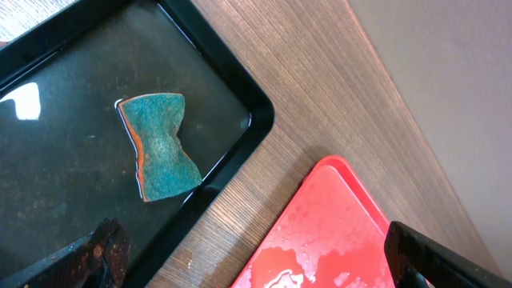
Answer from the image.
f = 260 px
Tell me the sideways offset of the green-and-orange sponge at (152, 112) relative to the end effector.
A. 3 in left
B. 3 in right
A. 3 in left
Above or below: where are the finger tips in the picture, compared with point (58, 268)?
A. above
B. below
A. above
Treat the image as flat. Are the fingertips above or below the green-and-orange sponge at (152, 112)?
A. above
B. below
B. below
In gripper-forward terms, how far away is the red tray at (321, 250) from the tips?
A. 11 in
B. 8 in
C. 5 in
B. 8 in
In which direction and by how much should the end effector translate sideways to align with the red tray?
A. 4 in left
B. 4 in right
B. 4 in right
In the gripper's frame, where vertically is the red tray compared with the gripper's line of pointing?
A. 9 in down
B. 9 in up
A. 9 in down
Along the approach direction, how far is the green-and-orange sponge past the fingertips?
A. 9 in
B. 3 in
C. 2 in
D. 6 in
D. 6 in
